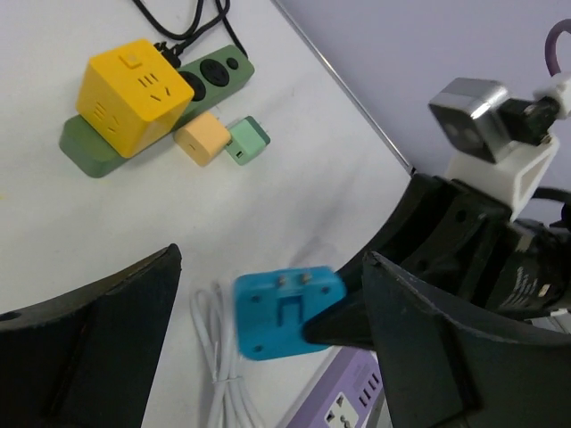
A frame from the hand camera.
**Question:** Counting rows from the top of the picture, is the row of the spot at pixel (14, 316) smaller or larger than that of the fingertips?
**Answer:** larger

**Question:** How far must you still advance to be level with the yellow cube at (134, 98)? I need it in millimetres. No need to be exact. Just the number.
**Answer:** 144

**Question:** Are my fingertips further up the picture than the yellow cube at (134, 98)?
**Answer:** no

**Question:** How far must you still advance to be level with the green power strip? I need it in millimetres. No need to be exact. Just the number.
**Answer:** 294

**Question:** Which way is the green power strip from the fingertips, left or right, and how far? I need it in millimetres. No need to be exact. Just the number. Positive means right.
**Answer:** -74

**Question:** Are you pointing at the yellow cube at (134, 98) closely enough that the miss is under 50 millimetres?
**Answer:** no

